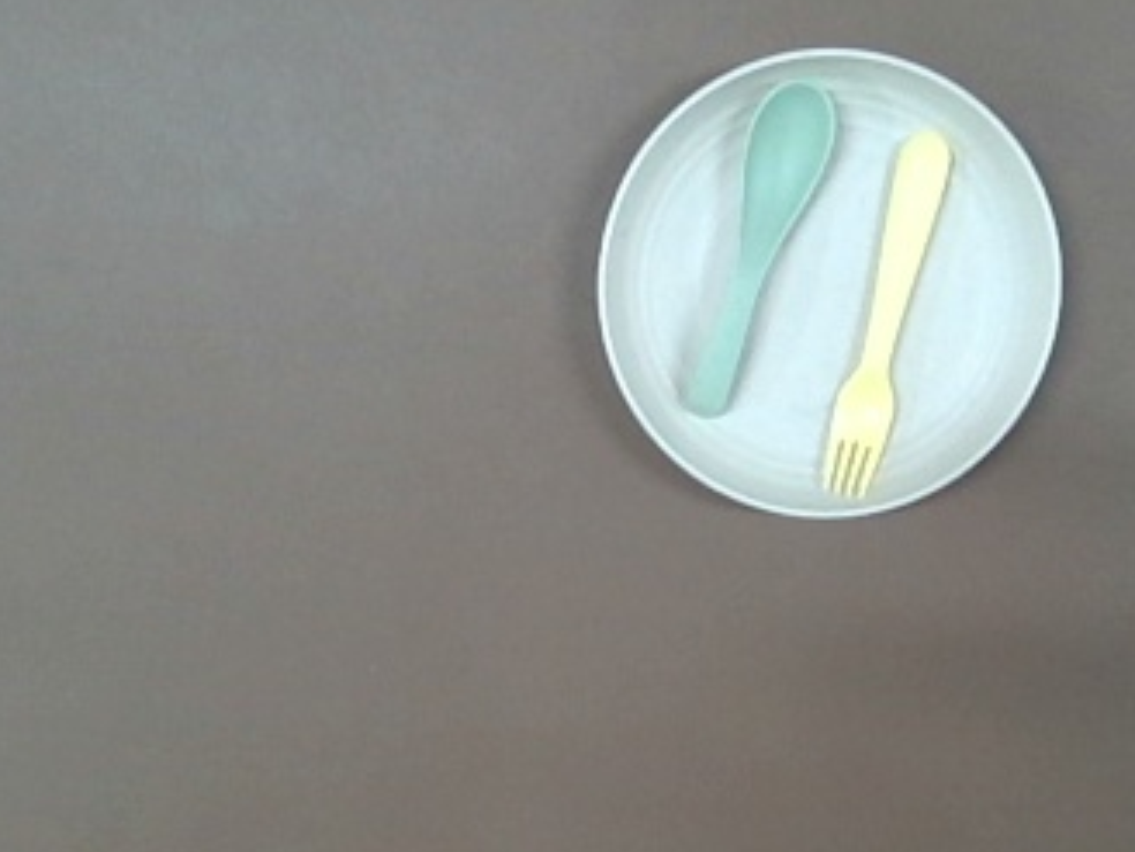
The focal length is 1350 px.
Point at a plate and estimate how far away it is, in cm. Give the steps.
Pixel: (994, 296)
Opposite edges: (828, 50), (828, 517)
Size in the image = 517 - 50 = 467 px
Actual size ~ 20.2 cm
Depth = focal length * actual size / size in the image = 1350 * 20.2 / 467 = 58.4 cm
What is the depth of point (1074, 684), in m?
0.637
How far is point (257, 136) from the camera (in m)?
0.590
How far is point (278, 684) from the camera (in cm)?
63.9
